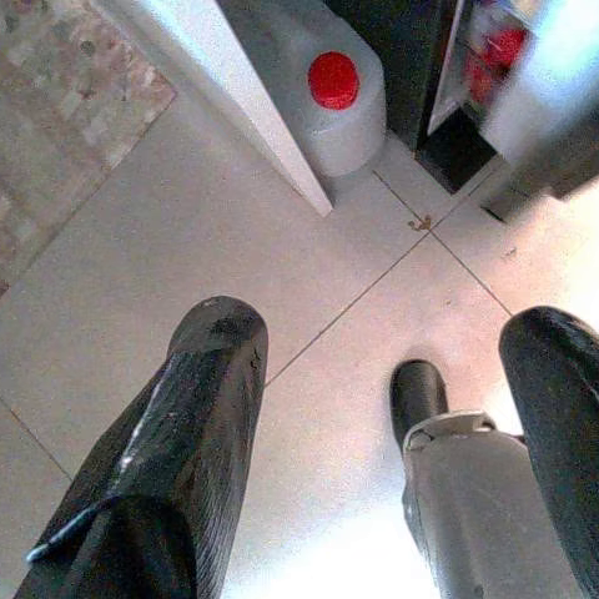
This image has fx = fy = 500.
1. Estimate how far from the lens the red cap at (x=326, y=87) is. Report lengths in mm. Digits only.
445
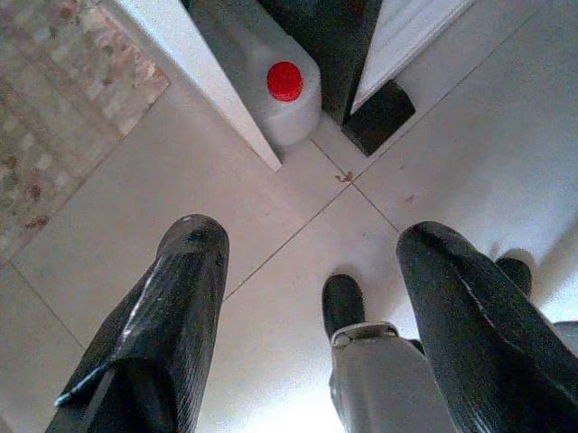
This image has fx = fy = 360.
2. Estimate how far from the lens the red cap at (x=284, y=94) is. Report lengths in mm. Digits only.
449
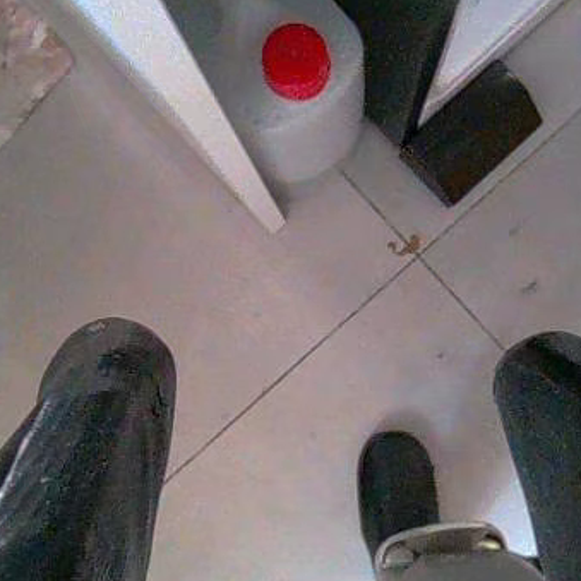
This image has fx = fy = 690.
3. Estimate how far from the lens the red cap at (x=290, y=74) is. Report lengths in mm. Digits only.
443
